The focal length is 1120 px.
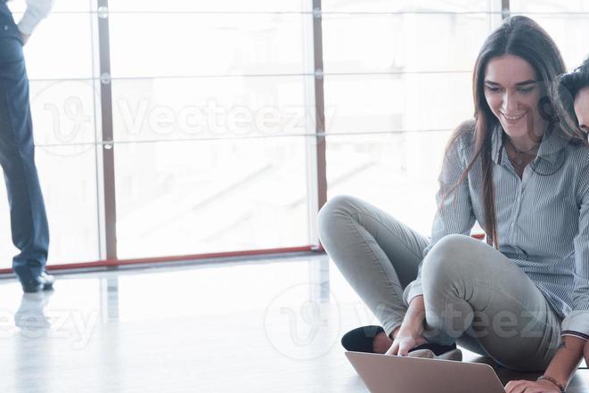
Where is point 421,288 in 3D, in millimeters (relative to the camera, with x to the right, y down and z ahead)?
(236, 169, 2066)

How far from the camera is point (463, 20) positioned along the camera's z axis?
4.62 meters

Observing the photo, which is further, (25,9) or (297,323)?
(25,9)

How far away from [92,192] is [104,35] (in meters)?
0.59

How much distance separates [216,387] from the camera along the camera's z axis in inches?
88.6

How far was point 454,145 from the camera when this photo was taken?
224 centimetres

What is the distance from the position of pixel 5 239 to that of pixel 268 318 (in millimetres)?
1521

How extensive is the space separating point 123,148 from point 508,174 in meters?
2.32

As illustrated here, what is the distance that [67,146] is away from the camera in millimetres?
4180

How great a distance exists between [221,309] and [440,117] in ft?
6.05

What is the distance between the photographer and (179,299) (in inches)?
132

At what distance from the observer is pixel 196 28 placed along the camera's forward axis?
432 centimetres

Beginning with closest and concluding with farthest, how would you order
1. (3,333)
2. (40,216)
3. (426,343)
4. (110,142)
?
1. (426,343)
2. (3,333)
3. (40,216)
4. (110,142)

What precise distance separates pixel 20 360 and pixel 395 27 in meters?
2.48

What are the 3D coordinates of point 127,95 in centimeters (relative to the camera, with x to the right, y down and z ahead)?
(-62, -38, 423)

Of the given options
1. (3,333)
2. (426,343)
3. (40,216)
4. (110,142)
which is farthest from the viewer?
(110,142)

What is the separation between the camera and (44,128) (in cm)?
414

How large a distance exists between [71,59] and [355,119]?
1138 mm

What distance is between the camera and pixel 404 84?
4593 millimetres

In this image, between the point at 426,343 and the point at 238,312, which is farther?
the point at 238,312

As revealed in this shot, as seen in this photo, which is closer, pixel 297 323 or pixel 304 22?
pixel 297 323

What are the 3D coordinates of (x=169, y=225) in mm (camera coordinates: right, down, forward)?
(-476, 108, 4328)

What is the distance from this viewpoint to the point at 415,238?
8.00 ft
